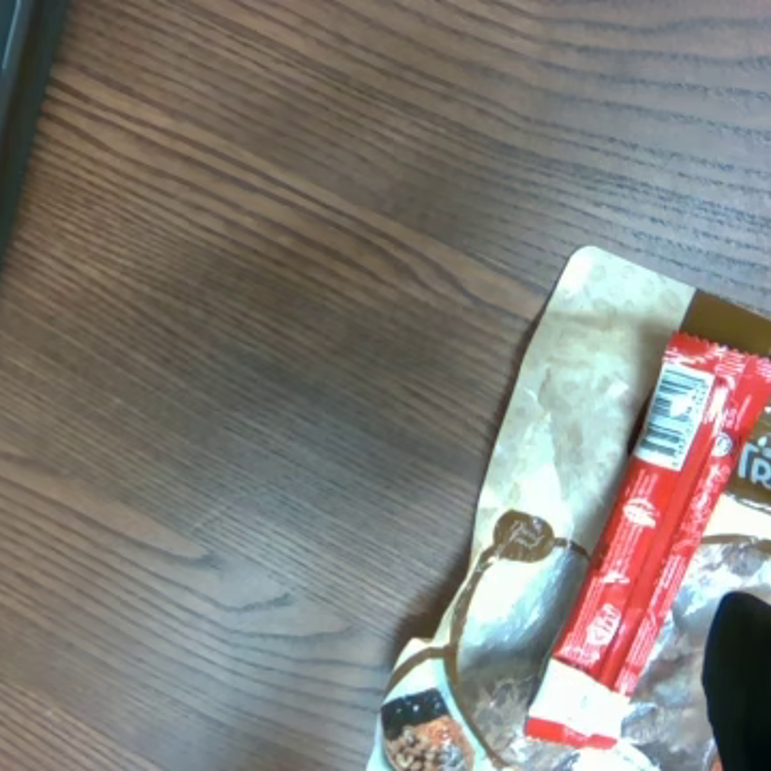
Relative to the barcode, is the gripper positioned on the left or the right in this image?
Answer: left
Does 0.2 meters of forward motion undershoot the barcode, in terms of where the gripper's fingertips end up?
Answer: no
